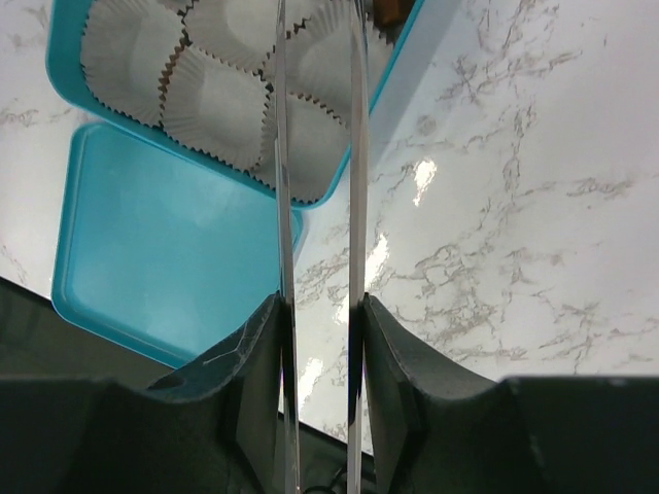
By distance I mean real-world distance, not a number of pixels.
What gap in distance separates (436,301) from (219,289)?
0.579 ft

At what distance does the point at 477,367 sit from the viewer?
12.90 inches

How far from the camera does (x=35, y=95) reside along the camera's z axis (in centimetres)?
29.9

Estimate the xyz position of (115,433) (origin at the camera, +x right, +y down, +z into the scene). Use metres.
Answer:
(-0.019, 0.017, 0.036)

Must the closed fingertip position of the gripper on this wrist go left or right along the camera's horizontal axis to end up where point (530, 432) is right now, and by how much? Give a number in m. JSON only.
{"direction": "right", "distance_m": 0.018}

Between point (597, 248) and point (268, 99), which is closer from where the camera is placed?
point (268, 99)

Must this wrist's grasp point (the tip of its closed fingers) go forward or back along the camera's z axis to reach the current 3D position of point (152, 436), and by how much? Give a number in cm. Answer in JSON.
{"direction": "back", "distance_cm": 10.5}

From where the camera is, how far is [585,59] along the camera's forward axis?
24.1 centimetres

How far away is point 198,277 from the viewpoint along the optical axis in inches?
13.27

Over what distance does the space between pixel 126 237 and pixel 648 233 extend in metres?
0.391

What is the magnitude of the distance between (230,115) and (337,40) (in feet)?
0.294

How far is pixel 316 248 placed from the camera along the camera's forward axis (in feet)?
1.020

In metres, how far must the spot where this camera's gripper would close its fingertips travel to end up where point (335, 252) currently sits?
0.162

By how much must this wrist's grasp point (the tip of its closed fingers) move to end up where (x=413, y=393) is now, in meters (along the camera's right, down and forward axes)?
(0.015, 0.002, -0.086)

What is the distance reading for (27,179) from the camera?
0.327m

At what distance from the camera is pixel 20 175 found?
32.6 cm

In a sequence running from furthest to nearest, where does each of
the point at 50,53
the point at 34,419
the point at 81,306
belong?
the point at 81,306
the point at 50,53
the point at 34,419

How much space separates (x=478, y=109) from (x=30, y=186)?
35.2cm

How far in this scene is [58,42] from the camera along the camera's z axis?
0.232 meters

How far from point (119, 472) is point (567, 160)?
0.975ft

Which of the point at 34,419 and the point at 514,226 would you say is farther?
the point at 514,226

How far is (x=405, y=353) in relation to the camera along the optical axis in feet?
0.297

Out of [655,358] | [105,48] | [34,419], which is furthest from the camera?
[655,358]

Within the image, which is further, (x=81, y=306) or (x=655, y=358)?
(x=81, y=306)

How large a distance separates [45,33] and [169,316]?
0.232m

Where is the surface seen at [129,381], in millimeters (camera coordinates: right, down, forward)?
(-190, 128, 384)

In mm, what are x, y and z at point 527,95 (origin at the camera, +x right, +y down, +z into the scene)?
(127, -97, 253)
